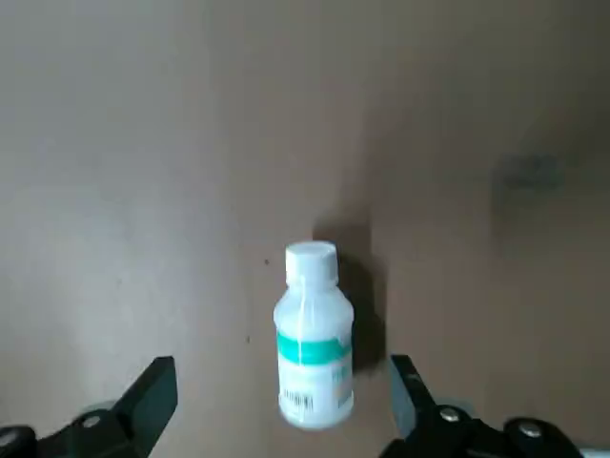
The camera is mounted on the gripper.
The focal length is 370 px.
The distance from the fingertips to the teal-banded white bottle @ [312, 314] is 4.3 cm.
